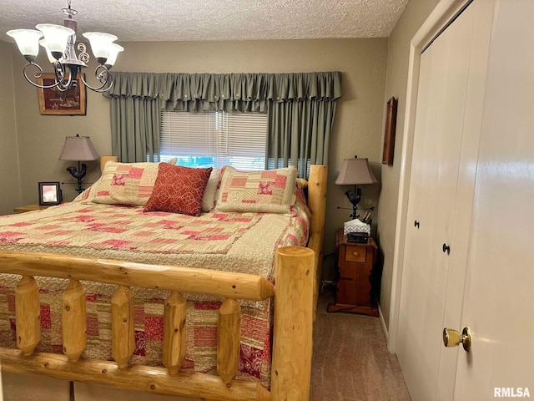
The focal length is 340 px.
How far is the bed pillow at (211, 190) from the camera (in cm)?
280.3
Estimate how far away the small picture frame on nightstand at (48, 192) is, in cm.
340.4
